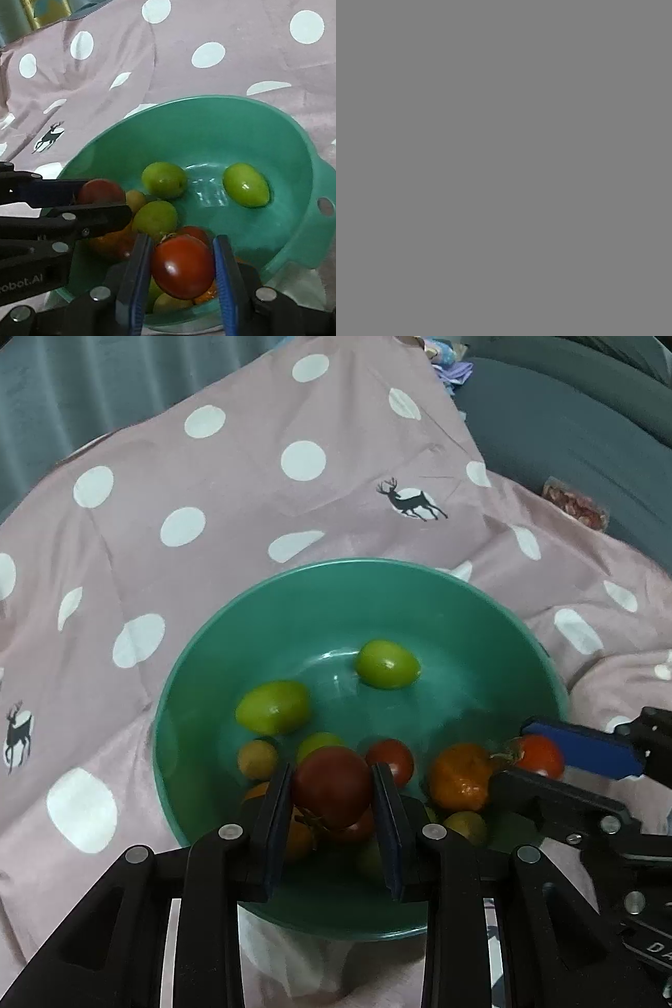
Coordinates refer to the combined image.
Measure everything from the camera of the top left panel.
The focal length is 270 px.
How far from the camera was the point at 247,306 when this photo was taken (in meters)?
0.07

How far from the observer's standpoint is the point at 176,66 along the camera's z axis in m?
0.51

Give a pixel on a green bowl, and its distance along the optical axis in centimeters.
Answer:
[316,169], 13.5 centimeters

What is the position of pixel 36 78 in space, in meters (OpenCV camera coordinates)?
(-0.366, -0.248, 0.650)

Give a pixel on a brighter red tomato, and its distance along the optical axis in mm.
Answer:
[184, 265], 104 mm

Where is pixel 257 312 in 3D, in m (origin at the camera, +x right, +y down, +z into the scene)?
(0.027, 0.044, 0.070)

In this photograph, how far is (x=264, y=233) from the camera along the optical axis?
202mm

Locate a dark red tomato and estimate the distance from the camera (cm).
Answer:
(100, 192), 17.0 cm

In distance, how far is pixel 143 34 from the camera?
0.55m

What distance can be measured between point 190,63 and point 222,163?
1.034 ft

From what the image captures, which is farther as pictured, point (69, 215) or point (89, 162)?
point (89, 162)

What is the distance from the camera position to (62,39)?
591mm

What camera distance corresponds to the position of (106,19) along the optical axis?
564mm

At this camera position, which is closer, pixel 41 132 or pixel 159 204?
pixel 159 204

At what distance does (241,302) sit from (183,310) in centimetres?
4.2

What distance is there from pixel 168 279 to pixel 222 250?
1.02 inches

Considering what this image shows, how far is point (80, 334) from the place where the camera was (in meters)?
0.06

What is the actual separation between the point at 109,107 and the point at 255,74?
26.8 cm

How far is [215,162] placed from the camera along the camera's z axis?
26.5 cm

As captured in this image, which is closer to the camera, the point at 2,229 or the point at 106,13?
the point at 2,229
